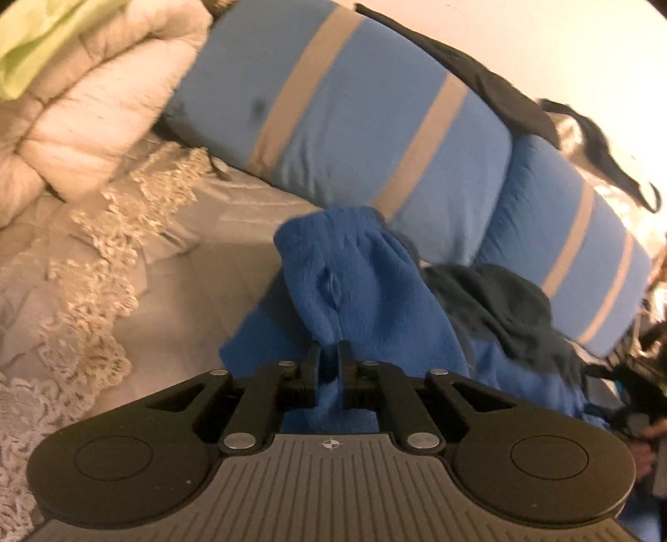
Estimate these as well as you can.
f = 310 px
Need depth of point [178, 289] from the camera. About 241 millimeters from the camera.
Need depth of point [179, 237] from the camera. About 284 millimeters from the camera.
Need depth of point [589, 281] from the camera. About 504 millimeters from the camera.
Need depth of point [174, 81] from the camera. About 300 millimeters from the camera.
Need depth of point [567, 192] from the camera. About 459 millimeters from the camera.
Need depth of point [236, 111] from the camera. About 364 millimeters from the camera.
